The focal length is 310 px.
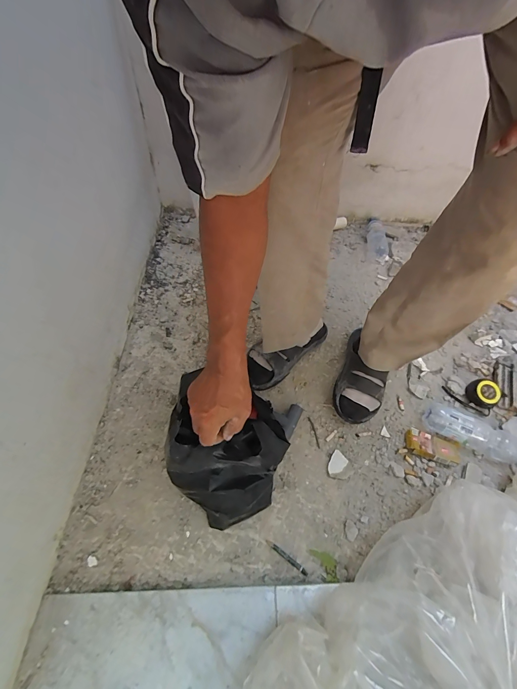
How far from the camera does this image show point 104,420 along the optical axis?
0.683m

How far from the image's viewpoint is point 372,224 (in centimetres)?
116.3

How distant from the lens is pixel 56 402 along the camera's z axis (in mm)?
524

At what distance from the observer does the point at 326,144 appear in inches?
17.17

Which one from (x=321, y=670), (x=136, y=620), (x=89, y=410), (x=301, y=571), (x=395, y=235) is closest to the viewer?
(x=321, y=670)

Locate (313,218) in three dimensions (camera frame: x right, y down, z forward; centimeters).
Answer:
(9.3, -21.1, 51.1)

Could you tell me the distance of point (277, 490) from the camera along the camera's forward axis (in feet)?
2.057

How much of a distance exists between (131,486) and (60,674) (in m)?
0.259

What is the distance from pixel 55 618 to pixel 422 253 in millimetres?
860

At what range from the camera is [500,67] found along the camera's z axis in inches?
14.63

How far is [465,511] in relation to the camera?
0.507 metres

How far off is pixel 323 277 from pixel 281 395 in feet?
0.999

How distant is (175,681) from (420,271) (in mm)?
750

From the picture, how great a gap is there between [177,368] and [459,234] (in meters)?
0.648

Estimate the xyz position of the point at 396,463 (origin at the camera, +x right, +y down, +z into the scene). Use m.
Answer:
(0.303, 0.262, 0.673)

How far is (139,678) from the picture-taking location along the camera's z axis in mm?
445

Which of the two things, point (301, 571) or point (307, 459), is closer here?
point (301, 571)

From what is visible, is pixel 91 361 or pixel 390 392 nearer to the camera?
pixel 91 361

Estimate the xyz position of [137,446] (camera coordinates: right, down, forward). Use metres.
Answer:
(-0.261, 0.219, 0.658)

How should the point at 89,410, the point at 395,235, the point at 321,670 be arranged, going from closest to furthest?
1. the point at 321,670
2. the point at 89,410
3. the point at 395,235

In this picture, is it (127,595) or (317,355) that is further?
(317,355)

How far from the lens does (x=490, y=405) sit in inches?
29.80

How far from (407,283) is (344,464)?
1.297ft
